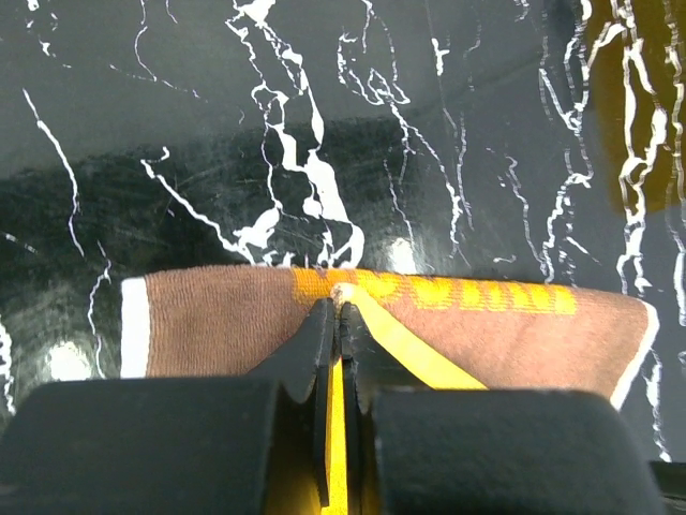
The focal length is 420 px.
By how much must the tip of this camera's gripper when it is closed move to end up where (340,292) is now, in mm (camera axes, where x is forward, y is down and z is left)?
(11, -7, 0)

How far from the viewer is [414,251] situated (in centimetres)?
19.0

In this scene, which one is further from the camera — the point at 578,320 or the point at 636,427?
the point at 636,427

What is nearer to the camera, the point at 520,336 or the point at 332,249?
the point at 332,249

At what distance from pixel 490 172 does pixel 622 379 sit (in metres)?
0.137

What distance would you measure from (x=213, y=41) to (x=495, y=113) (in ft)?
0.434

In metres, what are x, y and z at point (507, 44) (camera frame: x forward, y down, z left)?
(0.203, -0.106, -0.080)

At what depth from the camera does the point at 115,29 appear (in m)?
0.140

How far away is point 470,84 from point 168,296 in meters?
0.162

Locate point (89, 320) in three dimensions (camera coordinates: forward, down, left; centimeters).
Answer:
(14.2, 2.0, 8.8)

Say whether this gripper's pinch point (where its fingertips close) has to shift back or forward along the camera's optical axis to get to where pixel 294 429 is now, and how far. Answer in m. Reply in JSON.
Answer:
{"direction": "back", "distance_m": 0.104}

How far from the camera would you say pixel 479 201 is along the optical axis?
0.202 metres

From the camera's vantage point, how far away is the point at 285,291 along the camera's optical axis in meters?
0.159

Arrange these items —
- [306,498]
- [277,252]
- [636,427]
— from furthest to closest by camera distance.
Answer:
[636,427] → [277,252] → [306,498]

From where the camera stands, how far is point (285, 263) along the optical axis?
0.550 feet

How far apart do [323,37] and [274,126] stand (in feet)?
0.139

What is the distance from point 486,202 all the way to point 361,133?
72 millimetres

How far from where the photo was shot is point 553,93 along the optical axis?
0.710ft

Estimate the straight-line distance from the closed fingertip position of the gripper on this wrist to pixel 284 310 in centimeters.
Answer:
2.4

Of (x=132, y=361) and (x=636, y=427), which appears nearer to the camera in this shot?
(x=132, y=361)

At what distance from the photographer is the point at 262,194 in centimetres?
16.2

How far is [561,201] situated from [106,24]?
219 mm

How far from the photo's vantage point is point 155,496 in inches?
1.13

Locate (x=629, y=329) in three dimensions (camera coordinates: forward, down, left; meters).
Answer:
(0.216, 0.036, -0.149)

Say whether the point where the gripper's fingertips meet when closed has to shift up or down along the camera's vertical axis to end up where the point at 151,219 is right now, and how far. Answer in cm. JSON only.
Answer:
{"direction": "up", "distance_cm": 3.4}

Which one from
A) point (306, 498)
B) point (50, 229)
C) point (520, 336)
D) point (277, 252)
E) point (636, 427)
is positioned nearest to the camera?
point (306, 498)

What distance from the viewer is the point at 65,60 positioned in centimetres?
13.5
